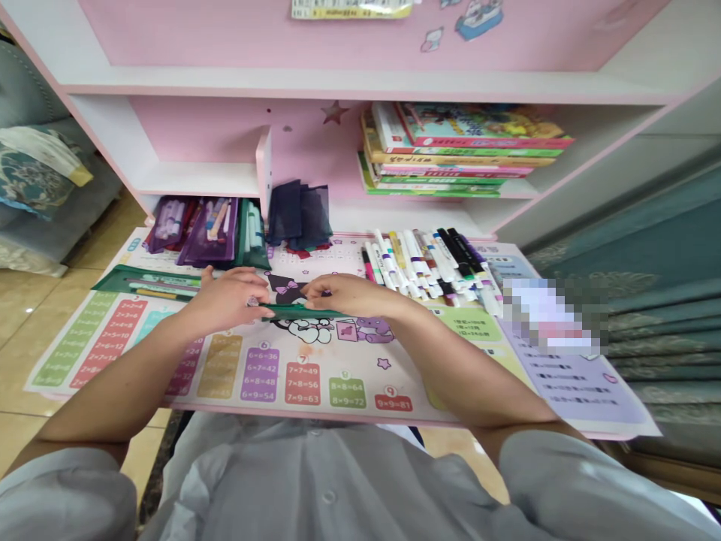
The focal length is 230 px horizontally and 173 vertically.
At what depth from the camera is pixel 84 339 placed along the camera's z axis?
0.749 ft

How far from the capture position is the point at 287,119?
16.03 inches

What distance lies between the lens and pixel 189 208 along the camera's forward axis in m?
0.401

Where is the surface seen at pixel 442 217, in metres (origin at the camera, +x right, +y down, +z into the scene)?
(0.178, -0.167, 0.661)

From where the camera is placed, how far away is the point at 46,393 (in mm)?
182

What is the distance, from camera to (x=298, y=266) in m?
0.440

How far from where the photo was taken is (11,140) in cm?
46.3

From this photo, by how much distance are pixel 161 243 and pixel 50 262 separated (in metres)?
1.046

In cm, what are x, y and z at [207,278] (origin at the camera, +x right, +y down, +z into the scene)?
(-20.1, 1.5, 26.8)

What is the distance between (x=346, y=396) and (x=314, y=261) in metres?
0.288

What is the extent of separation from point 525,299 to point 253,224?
1.659 feet

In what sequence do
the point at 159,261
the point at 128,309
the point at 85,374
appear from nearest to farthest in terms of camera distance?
the point at 85,374, the point at 128,309, the point at 159,261

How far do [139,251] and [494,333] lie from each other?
65.9 cm

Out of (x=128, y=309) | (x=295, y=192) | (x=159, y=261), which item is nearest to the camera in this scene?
(x=128, y=309)

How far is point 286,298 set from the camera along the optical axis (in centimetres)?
39.0

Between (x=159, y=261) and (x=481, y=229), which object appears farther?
(x=481, y=229)

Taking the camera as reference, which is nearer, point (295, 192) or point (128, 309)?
point (128, 309)

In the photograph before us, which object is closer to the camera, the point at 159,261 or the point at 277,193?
the point at 159,261

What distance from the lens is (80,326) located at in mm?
234

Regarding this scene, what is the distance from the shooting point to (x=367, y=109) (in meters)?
0.419

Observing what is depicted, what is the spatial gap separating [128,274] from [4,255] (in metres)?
0.989

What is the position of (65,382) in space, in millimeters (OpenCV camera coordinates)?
(-378, 201, 195)

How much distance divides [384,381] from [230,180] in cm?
53.4
